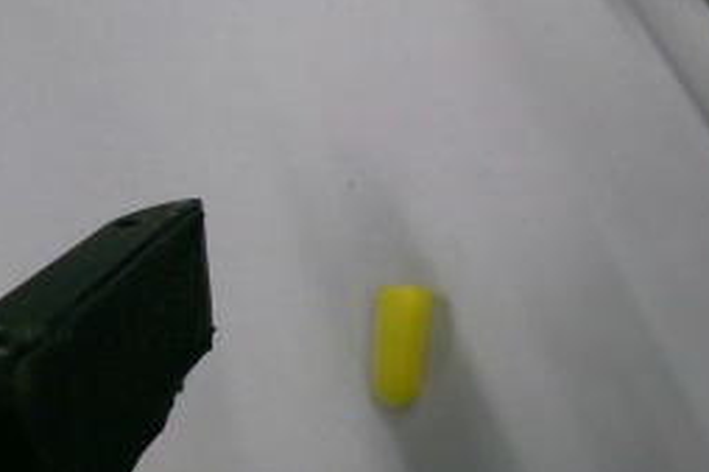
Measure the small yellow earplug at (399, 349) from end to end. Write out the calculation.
Physical size: about 2.4 cm
Endpoints: (396, 406), (404, 287)
Apparent size = sqrt((404 - 396)^2 + (406 - 287)^2) = 119 px
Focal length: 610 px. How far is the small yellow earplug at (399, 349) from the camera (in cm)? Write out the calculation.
Distance from the camera = focal length * physical size / apparent size = 610 * 2.4 / 119 = 12.3 cm
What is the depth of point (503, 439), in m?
0.13
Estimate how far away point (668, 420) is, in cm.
12.7
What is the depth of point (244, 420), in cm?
13.4
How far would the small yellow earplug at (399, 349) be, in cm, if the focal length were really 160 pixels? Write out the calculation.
Distance from the camera = focal length * physical size / apparent size = 160 * 2.4 / 119 = 3.2 cm
